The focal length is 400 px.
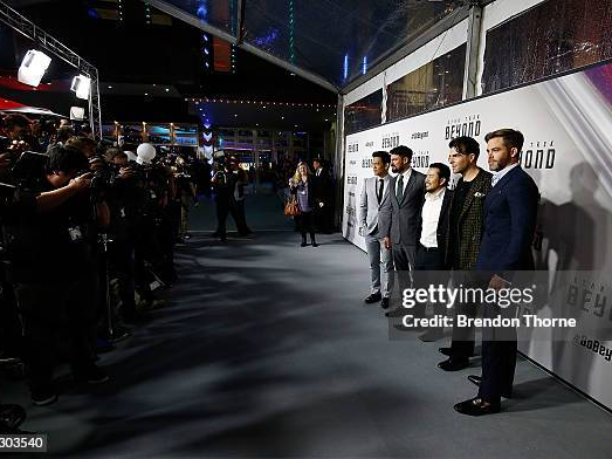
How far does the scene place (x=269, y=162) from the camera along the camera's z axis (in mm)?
24065

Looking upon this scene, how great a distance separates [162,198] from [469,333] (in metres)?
3.74

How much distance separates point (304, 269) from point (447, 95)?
3.08 meters

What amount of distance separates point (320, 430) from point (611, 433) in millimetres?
1653

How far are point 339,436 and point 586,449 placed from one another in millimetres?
1325

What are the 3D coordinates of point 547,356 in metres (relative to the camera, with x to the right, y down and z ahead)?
(1.79, 0.94, 2.87)

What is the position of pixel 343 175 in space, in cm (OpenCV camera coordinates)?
(88, -127, 922)

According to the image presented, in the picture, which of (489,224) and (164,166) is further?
(164,166)

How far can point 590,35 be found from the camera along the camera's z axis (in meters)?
2.98

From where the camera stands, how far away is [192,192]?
7643 millimetres

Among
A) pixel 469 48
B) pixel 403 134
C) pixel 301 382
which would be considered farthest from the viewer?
pixel 403 134

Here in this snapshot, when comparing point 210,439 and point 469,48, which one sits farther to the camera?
point 469,48

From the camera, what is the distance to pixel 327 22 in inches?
224

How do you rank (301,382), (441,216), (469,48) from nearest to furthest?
(301,382), (441,216), (469,48)

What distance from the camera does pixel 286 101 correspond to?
14.9 m

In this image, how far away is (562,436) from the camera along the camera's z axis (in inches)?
85.5

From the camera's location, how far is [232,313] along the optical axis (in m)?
4.14

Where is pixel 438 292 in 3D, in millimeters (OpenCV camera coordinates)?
(1238, 585, 3657)

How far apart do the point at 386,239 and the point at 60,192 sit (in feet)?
9.46

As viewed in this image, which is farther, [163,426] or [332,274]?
[332,274]

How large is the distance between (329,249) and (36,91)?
1546 cm

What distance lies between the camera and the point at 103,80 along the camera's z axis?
14.1 metres

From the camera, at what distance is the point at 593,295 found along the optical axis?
245cm
